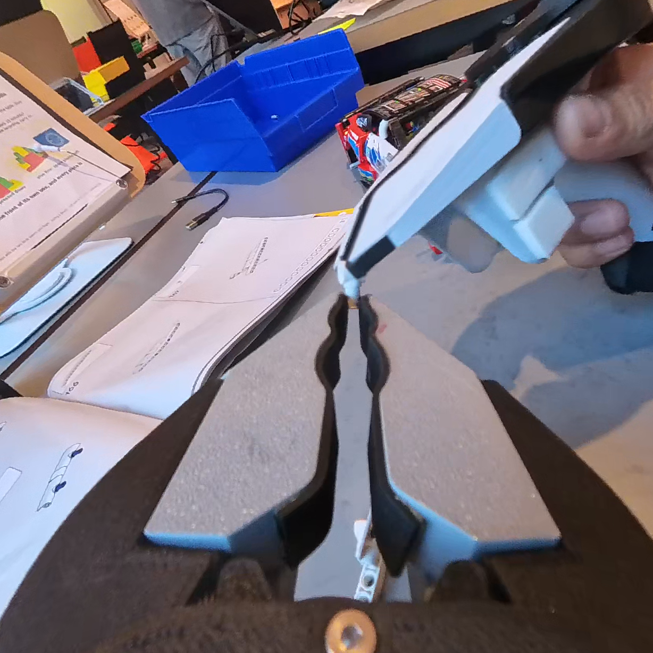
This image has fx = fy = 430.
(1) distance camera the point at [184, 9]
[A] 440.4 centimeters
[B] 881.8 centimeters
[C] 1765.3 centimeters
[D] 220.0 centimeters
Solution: D
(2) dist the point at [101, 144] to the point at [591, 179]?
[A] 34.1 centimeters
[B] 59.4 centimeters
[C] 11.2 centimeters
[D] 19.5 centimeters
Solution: B
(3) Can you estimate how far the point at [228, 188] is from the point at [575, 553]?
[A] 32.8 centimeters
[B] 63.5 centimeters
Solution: B
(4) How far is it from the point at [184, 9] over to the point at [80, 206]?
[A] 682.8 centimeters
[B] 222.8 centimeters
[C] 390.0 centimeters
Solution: B
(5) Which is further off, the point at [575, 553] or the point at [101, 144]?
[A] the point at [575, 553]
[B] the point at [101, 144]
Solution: B
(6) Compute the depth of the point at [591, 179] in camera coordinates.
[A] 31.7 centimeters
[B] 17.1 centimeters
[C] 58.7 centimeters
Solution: B
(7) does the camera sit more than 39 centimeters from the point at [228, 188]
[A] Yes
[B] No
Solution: A
